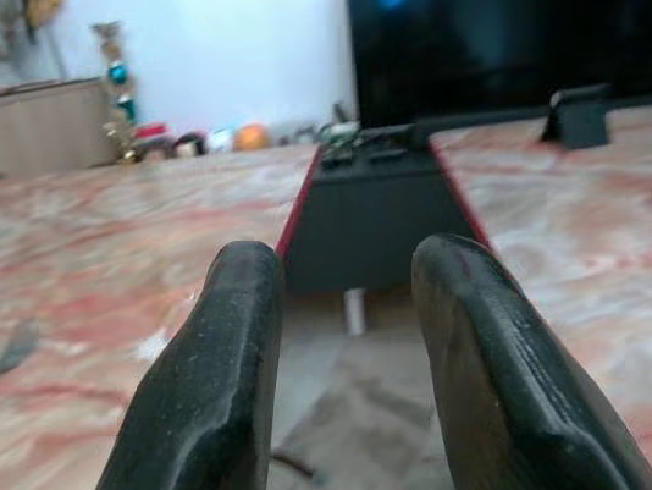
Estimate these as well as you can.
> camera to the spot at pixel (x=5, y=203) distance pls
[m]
Around 0.840 m.
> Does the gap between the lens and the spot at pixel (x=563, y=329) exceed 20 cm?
Yes
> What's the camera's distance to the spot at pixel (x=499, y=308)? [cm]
Depth: 7.2 cm.
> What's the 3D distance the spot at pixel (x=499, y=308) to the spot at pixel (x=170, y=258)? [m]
roughly 0.470 m
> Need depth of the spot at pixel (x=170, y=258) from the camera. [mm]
Depth: 503 mm.
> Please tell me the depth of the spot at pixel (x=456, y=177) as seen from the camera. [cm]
Around 62.4 cm.
